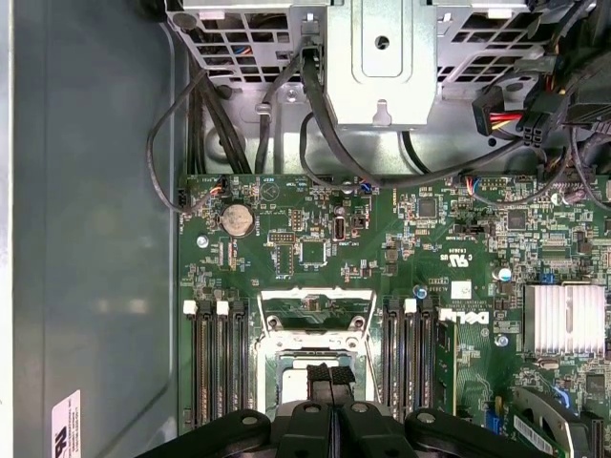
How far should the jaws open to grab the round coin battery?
approx. 23 millimetres
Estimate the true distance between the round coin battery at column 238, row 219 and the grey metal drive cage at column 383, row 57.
approx. 129 millimetres
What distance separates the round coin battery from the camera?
approx. 242 millimetres
